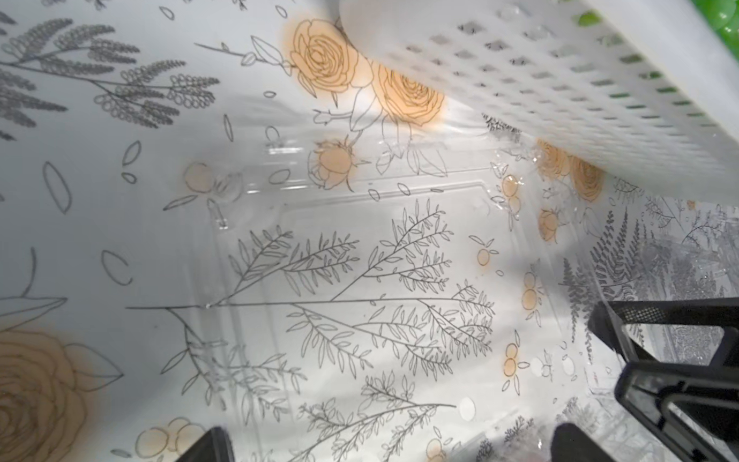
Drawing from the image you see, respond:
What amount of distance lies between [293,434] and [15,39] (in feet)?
0.45

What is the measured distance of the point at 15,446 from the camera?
0.319 feet

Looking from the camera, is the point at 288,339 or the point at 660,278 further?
the point at 660,278

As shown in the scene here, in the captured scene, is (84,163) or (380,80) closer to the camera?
(84,163)

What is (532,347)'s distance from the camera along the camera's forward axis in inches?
7.89

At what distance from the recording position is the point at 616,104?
118mm

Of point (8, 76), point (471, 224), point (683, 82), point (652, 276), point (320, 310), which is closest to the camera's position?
point (683, 82)

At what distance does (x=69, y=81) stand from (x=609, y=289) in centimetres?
29.7

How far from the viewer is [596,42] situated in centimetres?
8.4

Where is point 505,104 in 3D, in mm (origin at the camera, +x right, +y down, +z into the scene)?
(59, -51, 154)

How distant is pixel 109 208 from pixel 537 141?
0.675 feet

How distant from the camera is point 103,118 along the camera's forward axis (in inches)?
4.30

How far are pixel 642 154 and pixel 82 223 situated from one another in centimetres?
22.6

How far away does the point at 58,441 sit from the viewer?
101 millimetres

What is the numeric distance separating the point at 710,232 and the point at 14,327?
49.6 cm

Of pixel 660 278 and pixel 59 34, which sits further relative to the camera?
pixel 660 278

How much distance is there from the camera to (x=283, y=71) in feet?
0.45

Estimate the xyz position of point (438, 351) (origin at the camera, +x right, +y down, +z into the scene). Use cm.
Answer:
(3.3, 5.3, 16.7)

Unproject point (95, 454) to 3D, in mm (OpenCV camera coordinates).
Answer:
(-77, 59, 105)

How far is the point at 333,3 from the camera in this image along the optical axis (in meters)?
0.15

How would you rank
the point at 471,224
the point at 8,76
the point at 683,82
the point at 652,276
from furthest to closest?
the point at 652,276 > the point at 471,224 > the point at 8,76 > the point at 683,82

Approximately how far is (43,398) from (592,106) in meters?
0.19

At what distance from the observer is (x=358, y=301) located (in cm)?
14.7
